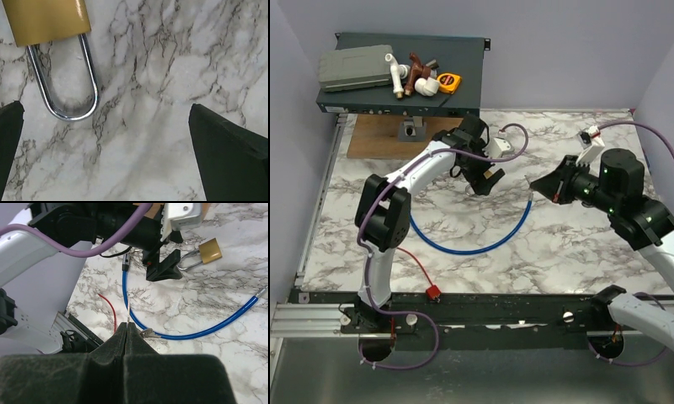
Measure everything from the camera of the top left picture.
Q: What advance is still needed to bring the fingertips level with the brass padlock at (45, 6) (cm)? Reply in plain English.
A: The along-axis distance from the fingertips to the brass padlock at (45, 6) works out to 8.0 cm.
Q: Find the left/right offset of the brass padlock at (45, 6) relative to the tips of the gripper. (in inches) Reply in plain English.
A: The arm's lateral step to align the jaws with the brass padlock at (45, 6) is 1.7 in to the left.
